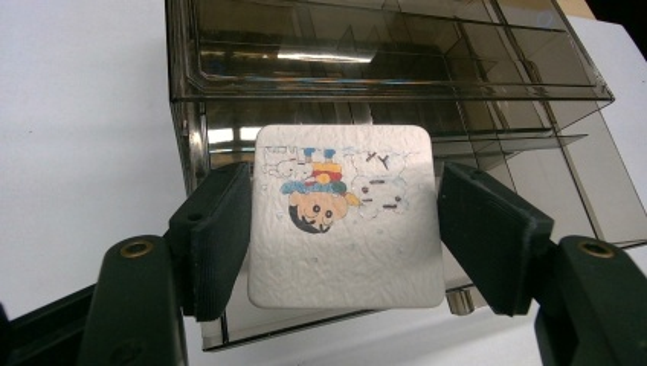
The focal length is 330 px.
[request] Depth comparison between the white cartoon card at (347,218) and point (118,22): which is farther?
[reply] point (118,22)
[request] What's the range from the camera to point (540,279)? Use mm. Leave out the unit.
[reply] 72
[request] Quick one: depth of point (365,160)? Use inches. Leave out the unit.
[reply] 4.0
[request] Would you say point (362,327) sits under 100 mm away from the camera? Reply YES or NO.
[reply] NO.
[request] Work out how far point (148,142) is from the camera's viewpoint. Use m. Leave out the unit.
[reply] 0.205
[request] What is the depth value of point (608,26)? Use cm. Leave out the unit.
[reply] 43.7
